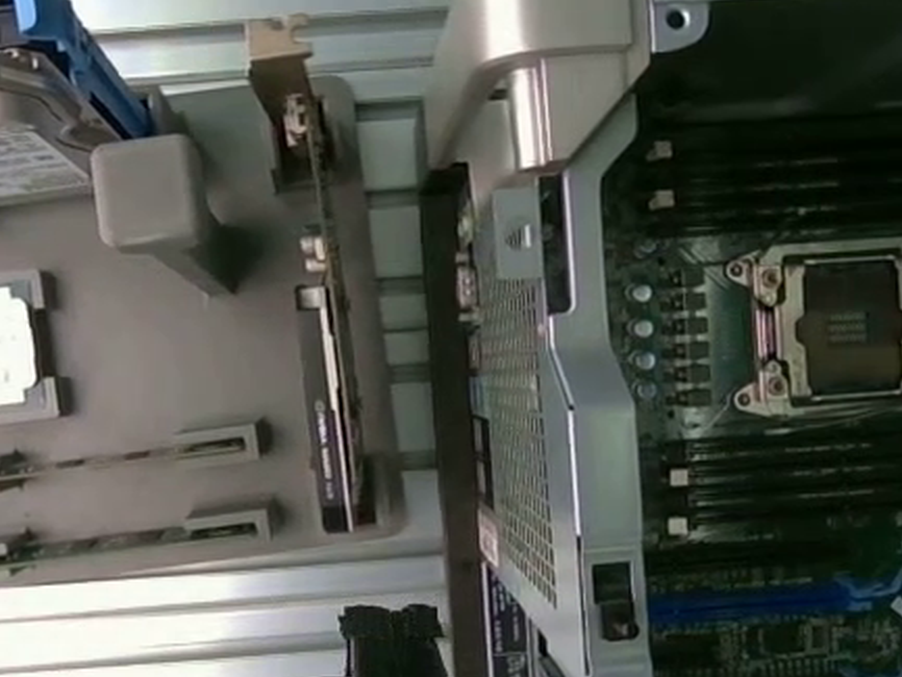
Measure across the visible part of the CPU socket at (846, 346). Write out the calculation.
Actual size ≈ 7.2 cm
Edges: (840, 242), (850, 409)
Size in the image = √((850 − 840)² + (409 − 242)²) = 167 px
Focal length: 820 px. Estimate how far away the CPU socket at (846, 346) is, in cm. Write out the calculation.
Depth = focal length × actual size / size in the image = 820 × 7.2 / 167 = 35.4 cm
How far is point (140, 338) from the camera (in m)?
0.362
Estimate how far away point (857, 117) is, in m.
0.348
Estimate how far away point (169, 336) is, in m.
0.362
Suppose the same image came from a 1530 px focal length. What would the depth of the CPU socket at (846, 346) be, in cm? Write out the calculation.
Depth = focal length × actual size / size in the image = 1530 × 7.2 / 167 = 66.0 cm
